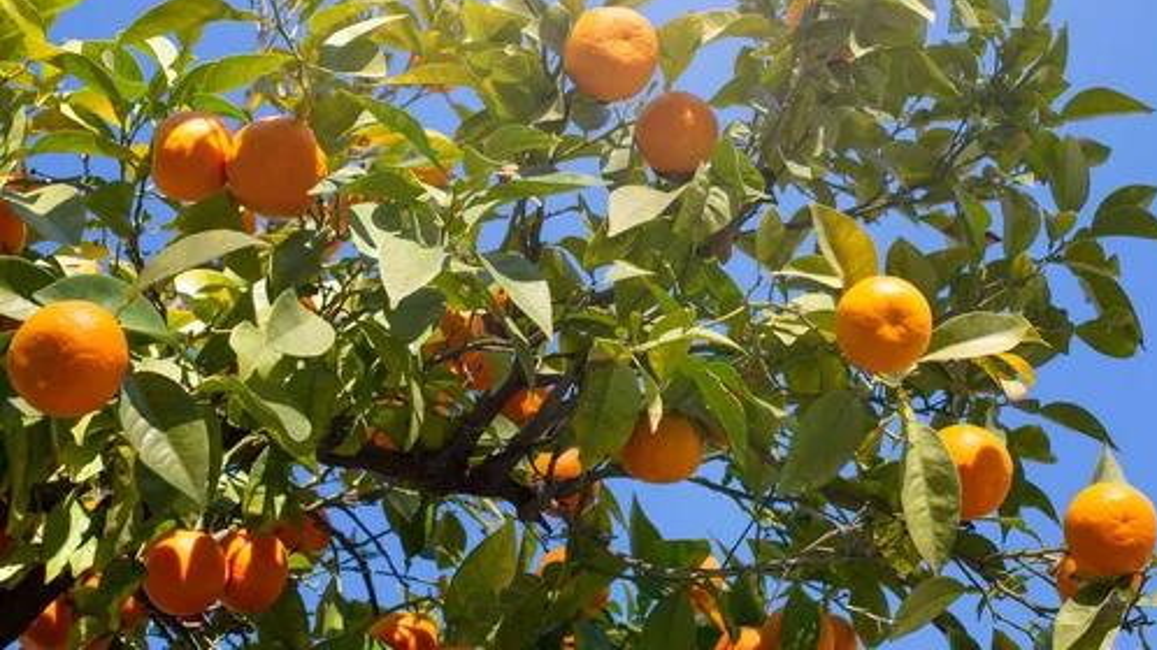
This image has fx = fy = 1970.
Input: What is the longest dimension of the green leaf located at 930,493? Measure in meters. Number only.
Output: 0.11
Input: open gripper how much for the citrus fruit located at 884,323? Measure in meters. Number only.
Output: 0.07
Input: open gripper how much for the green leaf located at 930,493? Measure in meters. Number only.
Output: 0.04
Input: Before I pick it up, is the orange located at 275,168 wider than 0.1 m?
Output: No.
